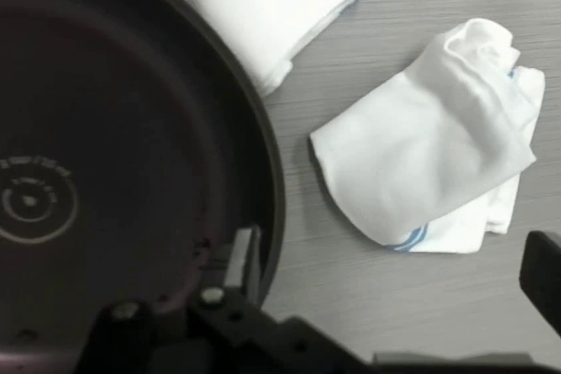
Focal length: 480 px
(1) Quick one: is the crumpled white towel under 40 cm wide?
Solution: yes
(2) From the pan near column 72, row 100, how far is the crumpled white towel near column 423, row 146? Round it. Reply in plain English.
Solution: It comes to 24 cm.
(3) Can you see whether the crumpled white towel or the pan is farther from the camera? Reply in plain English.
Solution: The crumpled white towel is further.
